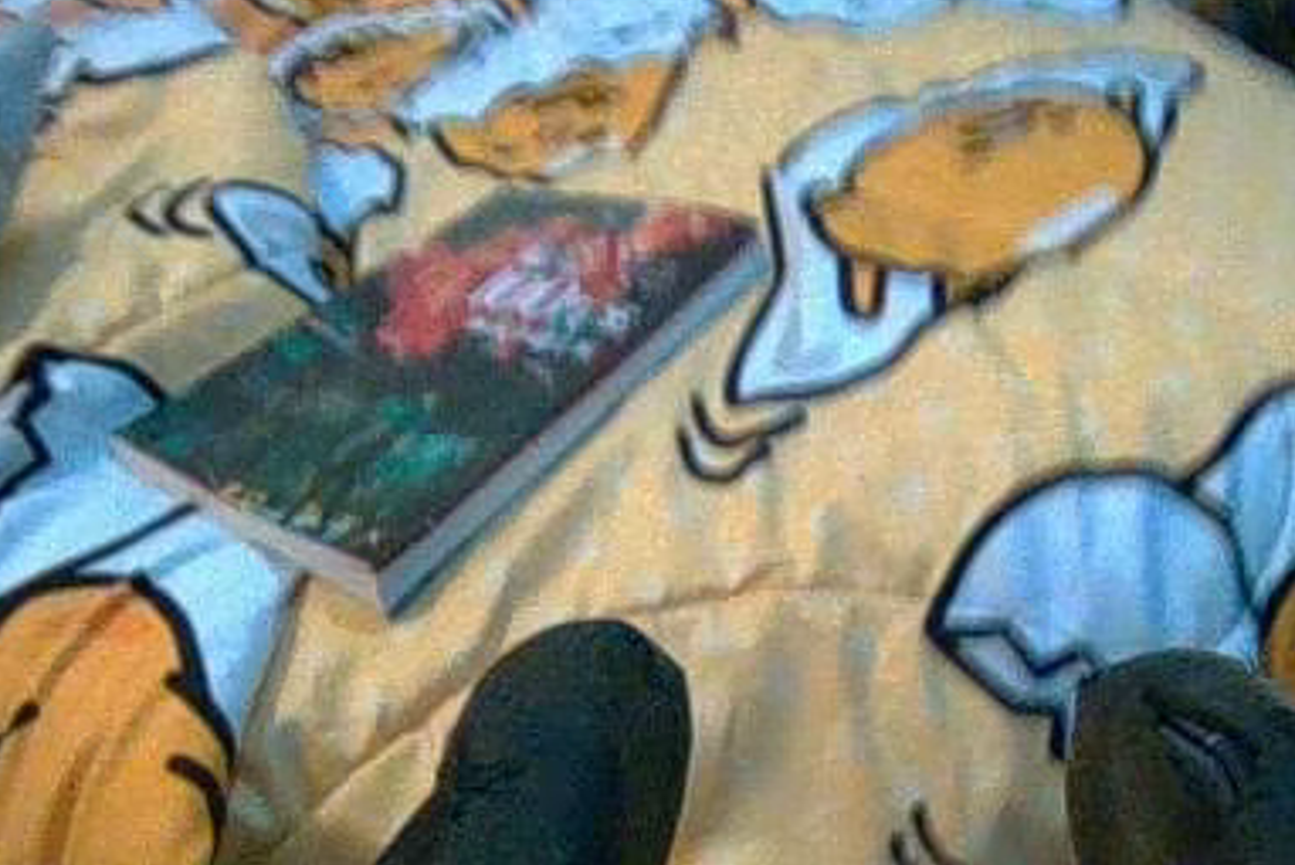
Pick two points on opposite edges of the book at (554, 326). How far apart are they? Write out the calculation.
Actual size: about 21.0 cm
Edges: (242, 531), (727, 214)
Apparent size = sqrt((727 - 242)^2 + (531 - 214)^2) = 579 px
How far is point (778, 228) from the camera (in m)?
0.52
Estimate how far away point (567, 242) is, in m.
0.53
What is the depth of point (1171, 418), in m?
0.43
